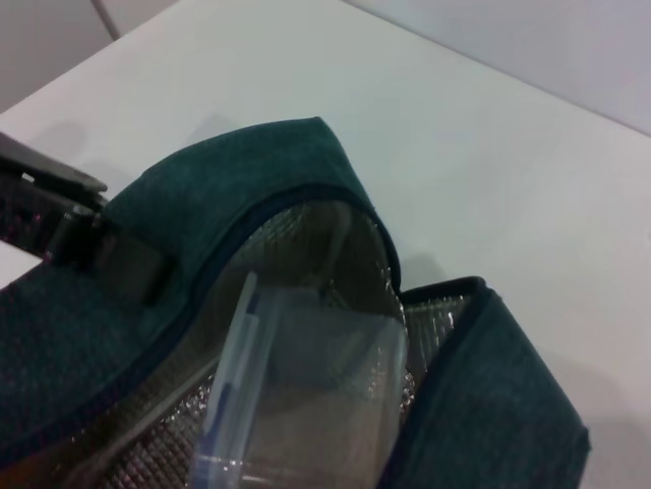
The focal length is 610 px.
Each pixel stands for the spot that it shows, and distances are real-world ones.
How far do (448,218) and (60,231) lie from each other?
0.939ft

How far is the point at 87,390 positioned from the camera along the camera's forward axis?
195 mm

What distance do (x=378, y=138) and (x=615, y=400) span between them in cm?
25.9

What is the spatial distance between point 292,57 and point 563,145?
0.888ft

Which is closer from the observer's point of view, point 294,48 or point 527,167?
point 527,167

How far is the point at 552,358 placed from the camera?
1.135 feet

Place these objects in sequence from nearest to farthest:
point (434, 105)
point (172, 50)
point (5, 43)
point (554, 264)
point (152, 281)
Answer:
point (152, 281)
point (554, 264)
point (434, 105)
point (172, 50)
point (5, 43)

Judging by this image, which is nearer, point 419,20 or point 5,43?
point 419,20

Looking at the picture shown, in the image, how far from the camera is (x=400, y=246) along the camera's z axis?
0.424 metres

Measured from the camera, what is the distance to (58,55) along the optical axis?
49.47 inches

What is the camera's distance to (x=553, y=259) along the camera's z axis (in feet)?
1.263

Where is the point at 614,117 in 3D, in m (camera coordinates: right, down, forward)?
(0.194, -0.089, 0.427)

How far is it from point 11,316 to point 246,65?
17.48 inches

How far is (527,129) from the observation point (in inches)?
17.77

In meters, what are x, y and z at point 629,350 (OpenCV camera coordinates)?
(0.162, 0.057, 0.340)

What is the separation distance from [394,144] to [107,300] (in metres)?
0.320

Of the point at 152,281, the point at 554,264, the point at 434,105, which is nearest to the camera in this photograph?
the point at 152,281

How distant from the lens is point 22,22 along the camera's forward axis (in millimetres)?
1187

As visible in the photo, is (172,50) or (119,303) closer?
(119,303)

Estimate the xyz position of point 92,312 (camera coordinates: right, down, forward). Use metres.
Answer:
(-0.078, 0.021, 0.200)

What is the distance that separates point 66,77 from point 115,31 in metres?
0.676

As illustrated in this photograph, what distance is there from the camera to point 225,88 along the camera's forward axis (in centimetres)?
58.5

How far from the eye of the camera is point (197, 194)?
0.204 meters
